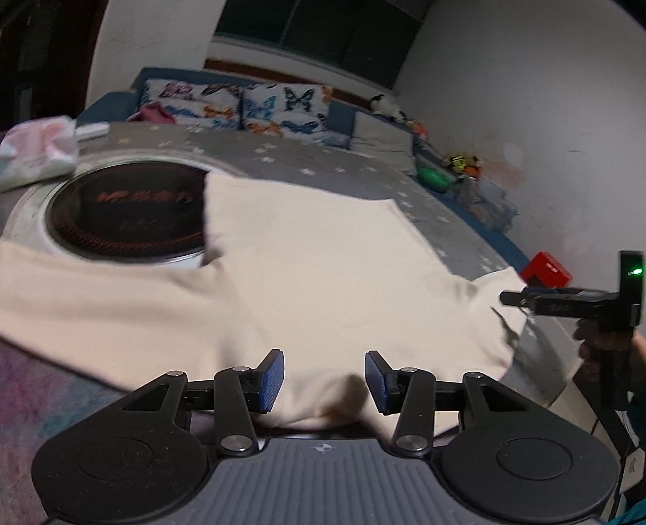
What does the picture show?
A black gripper faces a cream cloth spread over a table with a round black plate set in it, while a hand holds another black device at the right and a blue sofa with butterfly cushions stands behind.
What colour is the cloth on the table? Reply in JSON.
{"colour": "cream"}
Say the depth of the surface at 376,253.
33.1 cm.
The grey star-patterned table at 283,158 vs the surface at 262,66: is the first one nearer the camera? True or false?
True.
Is the round black hotplate at 125,210 more than 59 cm from where the picture was taken? True or false?
False.
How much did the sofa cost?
The photo can't tell me what the sofa cost.
